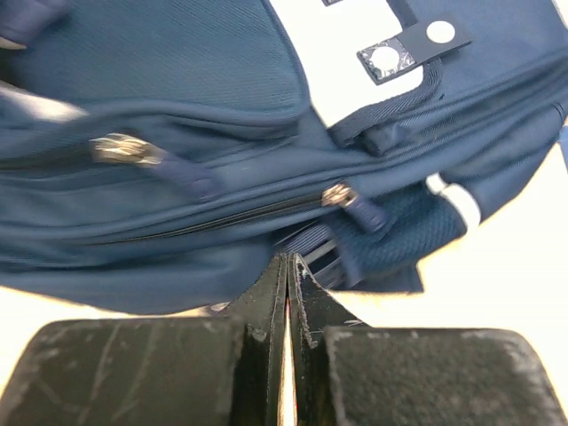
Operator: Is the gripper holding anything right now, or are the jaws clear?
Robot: I can't see anything clearly held in the jaws, though their tips are right by the lower edge of the navy fabric item.
Operator: Are the camera and the surface at 287,273 less than 8 cm apart? Reply YES or NO.
Robot: NO
Operator: What's the difference between how far the surface at 406,88 is and how far the bag near 177,71 is from the camera? In cm, please. Roughly is fine.
Robot: about 3 cm
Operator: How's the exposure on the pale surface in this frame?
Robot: Very bright, close to blown out
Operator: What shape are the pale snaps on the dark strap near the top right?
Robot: They are round, like small discs.
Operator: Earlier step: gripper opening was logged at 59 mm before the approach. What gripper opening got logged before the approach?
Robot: The logged gripper opening was 59 mm.
Operator: In this picture, how far from the camera is the surface at 528,240? In cm, please. Roughly is fine.
Robot: about 29 cm
Operator: How far back from the lens is the surface at 442,70? In cm, please. Roughly is fine.
Robot: about 20 cm
